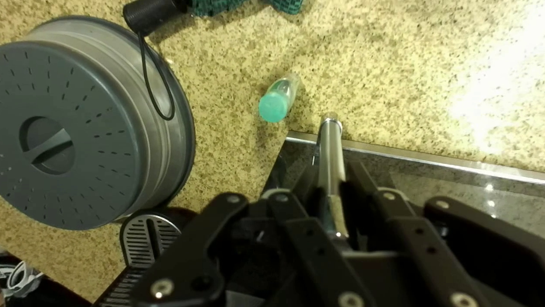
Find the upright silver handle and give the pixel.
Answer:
(330, 149)

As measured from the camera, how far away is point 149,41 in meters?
0.370

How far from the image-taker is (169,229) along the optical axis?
385 millimetres

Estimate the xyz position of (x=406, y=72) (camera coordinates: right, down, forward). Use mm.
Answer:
(141, -85, 335)

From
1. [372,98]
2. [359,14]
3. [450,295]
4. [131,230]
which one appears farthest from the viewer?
[131,230]

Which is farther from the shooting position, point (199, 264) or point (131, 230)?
point (131, 230)

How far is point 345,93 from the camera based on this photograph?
353 mm

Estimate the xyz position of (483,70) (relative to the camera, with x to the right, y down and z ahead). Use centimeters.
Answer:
(21.4, -8.4, 32.2)

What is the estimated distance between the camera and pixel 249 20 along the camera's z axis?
344mm

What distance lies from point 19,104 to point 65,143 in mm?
59

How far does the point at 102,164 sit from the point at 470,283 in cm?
34.8

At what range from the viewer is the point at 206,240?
0.326 ft

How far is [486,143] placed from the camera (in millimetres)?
345

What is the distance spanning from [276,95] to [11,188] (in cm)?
34.0

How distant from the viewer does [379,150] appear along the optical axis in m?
0.353

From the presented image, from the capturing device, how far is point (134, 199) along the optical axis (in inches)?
14.10

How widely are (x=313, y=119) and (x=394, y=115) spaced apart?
0.089m

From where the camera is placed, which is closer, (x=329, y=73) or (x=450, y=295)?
(x=450, y=295)
